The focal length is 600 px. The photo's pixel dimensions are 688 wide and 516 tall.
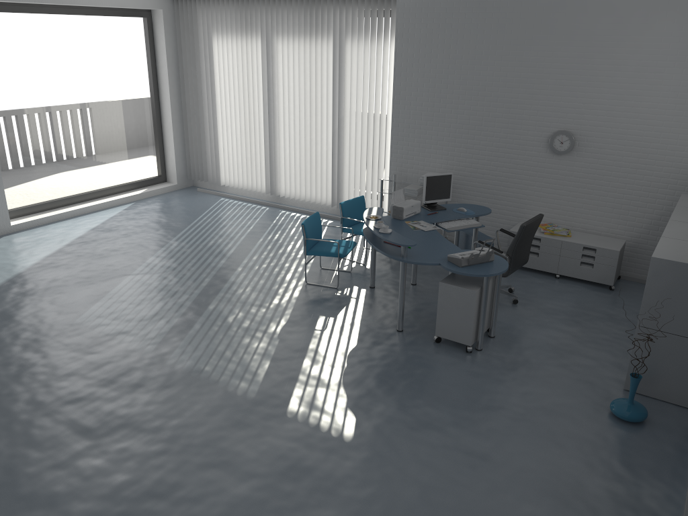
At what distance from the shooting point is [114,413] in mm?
4402

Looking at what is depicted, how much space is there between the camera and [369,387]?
4780 mm

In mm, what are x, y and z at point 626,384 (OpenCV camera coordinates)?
(2267, 1016, 4780)

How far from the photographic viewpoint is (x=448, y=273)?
7078mm

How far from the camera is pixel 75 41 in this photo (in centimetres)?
879

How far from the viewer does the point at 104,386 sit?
4.73 m

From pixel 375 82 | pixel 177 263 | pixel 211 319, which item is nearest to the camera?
pixel 211 319

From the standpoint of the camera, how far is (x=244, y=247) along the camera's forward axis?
308 inches

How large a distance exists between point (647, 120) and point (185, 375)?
17.7 feet

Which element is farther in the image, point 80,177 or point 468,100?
point 80,177

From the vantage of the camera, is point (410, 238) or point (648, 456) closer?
point (648, 456)

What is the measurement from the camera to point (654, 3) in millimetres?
6077

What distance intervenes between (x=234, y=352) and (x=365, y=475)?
1.90 m

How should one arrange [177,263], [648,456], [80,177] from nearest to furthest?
1. [648,456]
2. [177,263]
3. [80,177]

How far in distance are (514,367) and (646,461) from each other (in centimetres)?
132

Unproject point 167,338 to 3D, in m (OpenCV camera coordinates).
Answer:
(-1.62, 0.74, 5.48)

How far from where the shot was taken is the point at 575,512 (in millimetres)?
3554

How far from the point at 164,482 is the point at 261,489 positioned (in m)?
0.62

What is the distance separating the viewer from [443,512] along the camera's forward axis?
3.54 m

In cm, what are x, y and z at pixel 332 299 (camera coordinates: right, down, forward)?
(-12, 45, 633)

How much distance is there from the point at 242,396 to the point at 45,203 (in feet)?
19.2

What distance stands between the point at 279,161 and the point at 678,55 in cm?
567

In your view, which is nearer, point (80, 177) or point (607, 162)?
point (607, 162)
